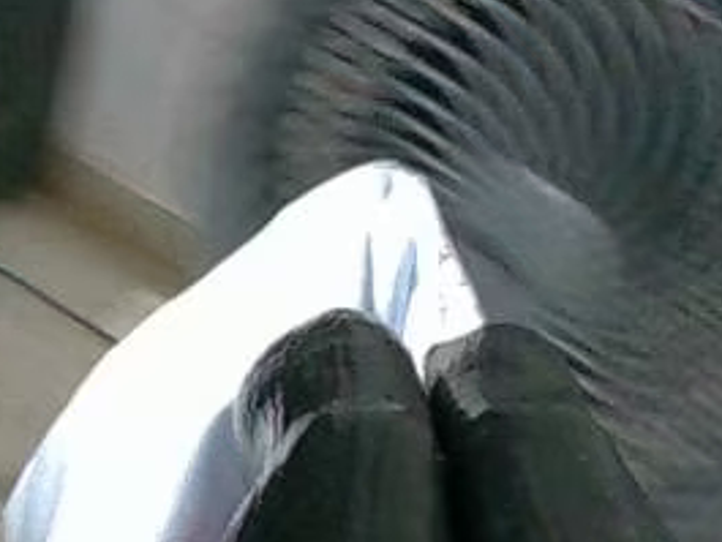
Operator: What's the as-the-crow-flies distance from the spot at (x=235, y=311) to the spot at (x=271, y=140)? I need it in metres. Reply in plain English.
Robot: The spot at (x=271, y=140) lies at a distance from the spot at (x=235, y=311) of about 0.301 m.
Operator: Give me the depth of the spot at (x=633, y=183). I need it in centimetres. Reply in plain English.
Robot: In this image, the depth of the spot at (x=633, y=183) is roughly 36.5 cm.
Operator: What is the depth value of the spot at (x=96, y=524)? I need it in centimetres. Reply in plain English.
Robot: Looking through the camera, the spot at (x=96, y=524) is about 10.3 cm away.
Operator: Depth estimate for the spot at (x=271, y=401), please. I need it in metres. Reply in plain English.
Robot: The estimated depth of the spot at (x=271, y=401) from the camera is 0.088 m.
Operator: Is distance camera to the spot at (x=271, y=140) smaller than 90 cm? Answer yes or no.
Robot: yes
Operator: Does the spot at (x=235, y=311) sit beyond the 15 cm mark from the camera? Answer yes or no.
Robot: no
